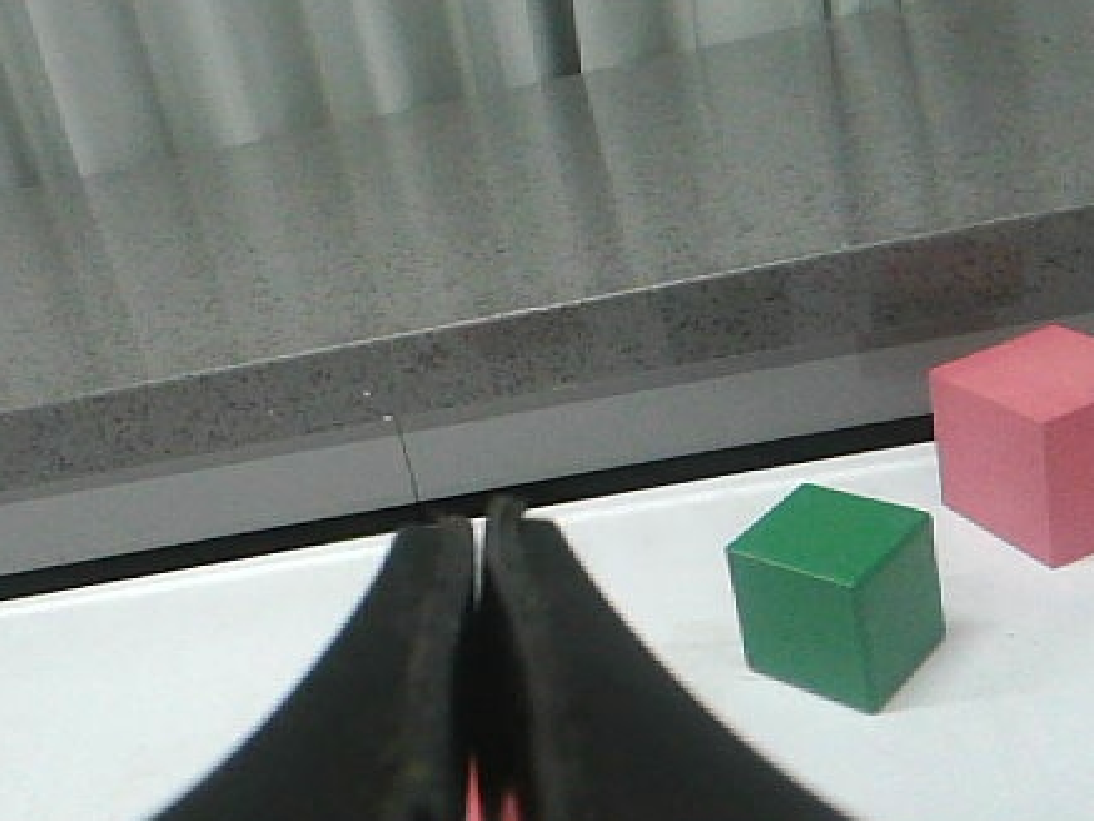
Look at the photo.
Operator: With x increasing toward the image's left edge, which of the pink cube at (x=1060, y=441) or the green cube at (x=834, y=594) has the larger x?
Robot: the green cube
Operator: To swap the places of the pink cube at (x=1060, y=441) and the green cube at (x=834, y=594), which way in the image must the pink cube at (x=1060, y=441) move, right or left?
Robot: left
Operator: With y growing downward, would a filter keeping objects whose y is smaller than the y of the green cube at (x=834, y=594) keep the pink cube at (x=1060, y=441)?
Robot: yes
